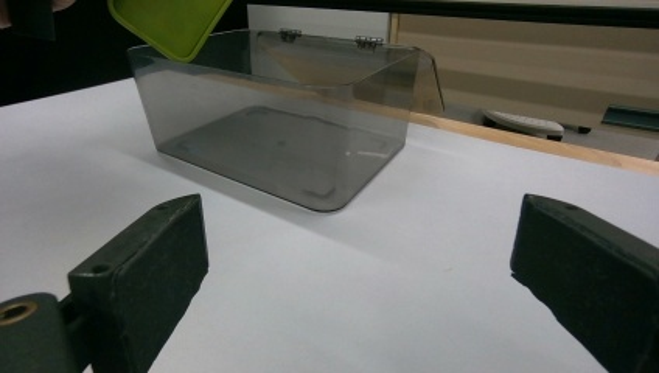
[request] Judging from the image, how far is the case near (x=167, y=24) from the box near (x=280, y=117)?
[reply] 16.3 centimeters
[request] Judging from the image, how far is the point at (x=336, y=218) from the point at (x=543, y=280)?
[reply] 17.9 centimeters
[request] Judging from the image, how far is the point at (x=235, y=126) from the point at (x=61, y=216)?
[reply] 14.8 centimeters
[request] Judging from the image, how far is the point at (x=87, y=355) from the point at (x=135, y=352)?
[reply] 0.7 centimeters
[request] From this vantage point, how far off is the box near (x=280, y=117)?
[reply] 23.3 centimeters
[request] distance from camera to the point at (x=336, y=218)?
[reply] 25.5 centimeters
